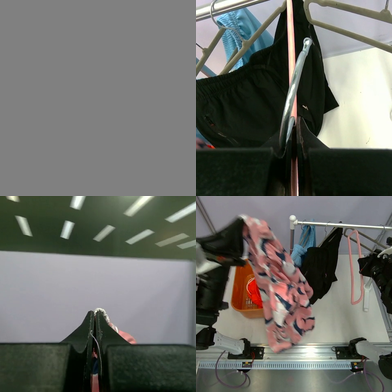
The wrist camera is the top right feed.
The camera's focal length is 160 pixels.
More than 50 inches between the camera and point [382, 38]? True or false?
false
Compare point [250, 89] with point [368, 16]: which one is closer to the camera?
Pretty sure it's point [368, 16].
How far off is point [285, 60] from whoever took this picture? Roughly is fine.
Roughly 15 inches from the viewpoint.
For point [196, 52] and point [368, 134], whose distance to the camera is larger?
Point [196, 52] is more distant.
